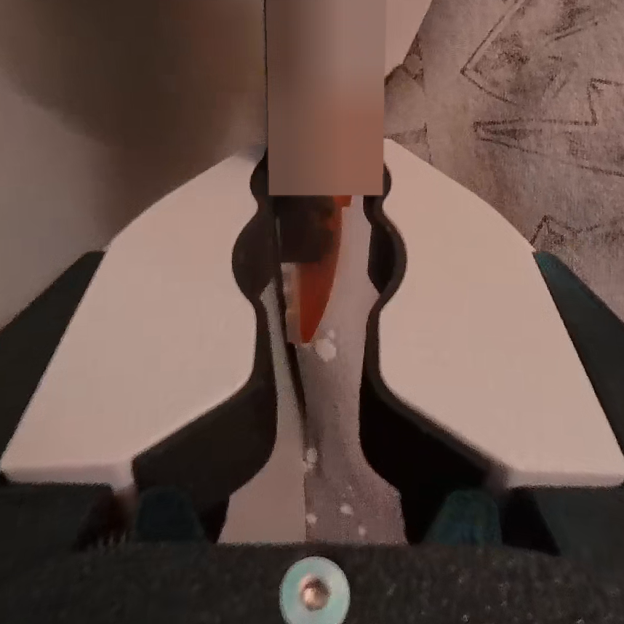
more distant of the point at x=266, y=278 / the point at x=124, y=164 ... the point at x=124, y=164
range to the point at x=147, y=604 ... 54 mm
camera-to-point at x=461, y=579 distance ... 56 mm
